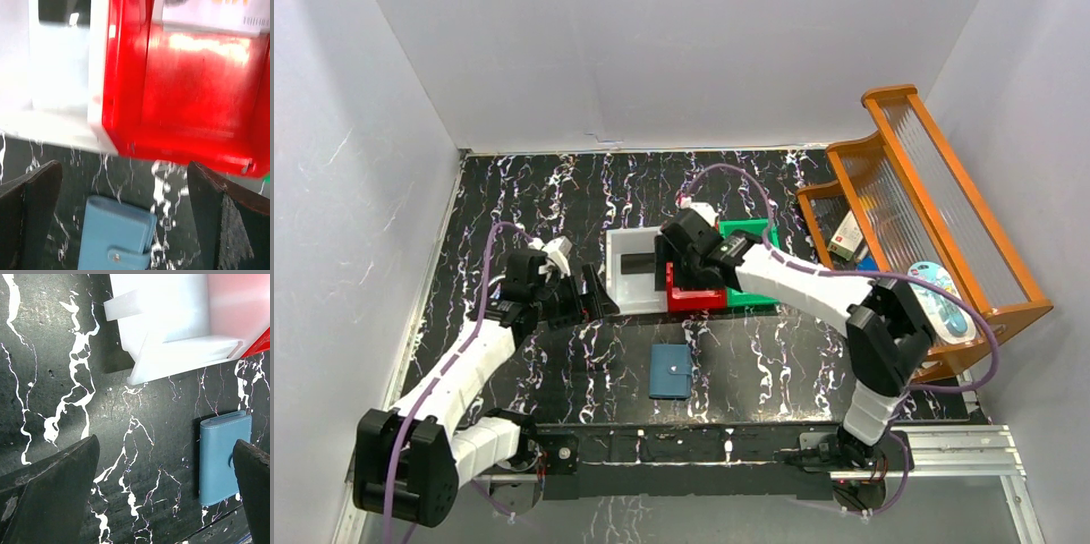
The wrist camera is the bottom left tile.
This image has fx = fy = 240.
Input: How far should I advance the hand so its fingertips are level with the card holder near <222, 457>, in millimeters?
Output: Approx. 58 millimeters.
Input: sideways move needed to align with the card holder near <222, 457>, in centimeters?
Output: 6.7 centimeters right.
